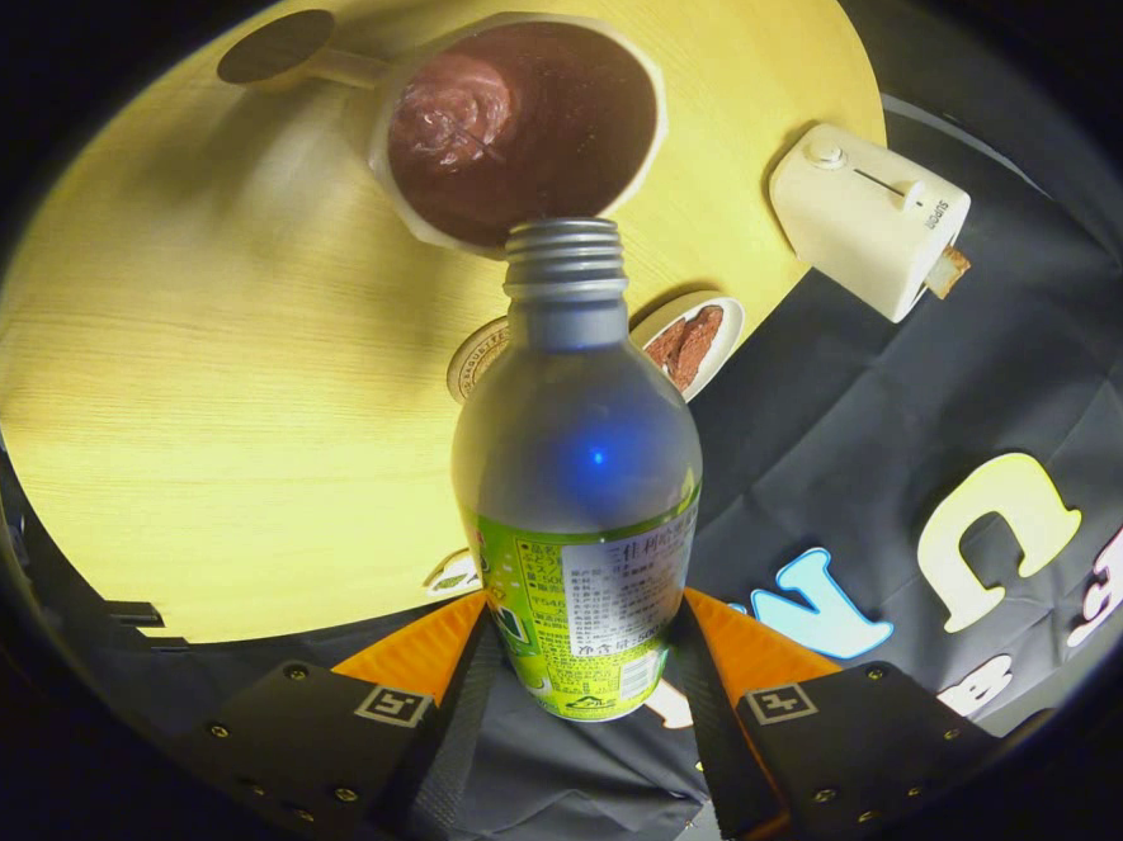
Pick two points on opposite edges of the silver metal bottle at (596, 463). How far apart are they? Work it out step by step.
Physical span ≈ 5.6 cm
Opposite edges: (459, 499), (697, 438)
Span in the image = √((697 - 459)² + (499 - 438)²) = 246 px
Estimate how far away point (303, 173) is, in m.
0.125
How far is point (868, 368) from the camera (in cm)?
52.9
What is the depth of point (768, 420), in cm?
60.9
